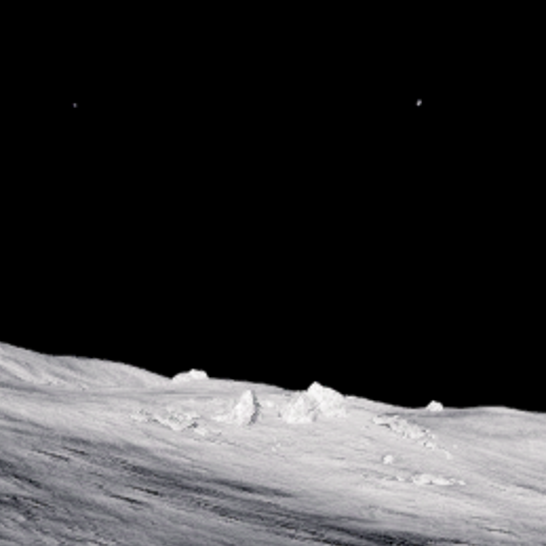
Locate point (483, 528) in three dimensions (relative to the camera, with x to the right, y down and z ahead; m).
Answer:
(10.03, 12.34, 29.55)

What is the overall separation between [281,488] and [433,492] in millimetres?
10180

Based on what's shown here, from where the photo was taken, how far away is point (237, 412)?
45730 millimetres

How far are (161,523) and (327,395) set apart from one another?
34.0 metres

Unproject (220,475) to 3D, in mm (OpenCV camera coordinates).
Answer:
(-2485, 10081, 32496)

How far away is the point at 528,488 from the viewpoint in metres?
43.3

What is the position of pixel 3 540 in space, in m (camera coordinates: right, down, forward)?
(-4.91, 5.09, 12.87)

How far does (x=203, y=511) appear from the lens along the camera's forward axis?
20.9m

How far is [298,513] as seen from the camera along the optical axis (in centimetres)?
2583

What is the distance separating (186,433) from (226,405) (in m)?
9.14

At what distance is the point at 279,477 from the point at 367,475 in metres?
6.49

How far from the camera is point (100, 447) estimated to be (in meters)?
32.6

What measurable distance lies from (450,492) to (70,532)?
28.5 meters

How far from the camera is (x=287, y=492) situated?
103 ft

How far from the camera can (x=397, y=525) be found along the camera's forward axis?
2696 cm

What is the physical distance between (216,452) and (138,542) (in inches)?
950

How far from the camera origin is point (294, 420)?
47.8 m

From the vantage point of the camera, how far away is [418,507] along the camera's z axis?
3304 cm
